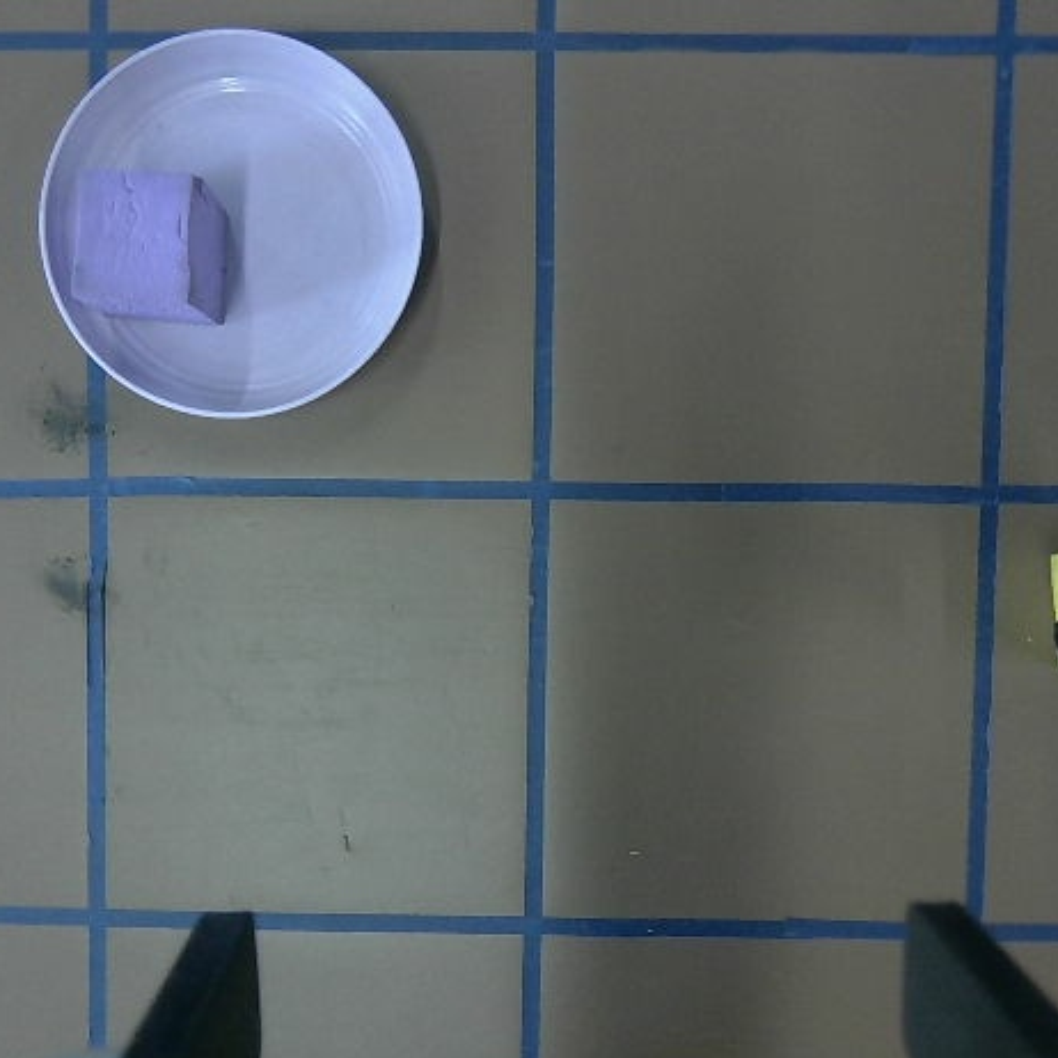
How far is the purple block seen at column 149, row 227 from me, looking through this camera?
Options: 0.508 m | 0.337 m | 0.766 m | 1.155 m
0.508 m

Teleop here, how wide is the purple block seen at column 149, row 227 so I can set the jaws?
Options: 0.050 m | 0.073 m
0.073 m

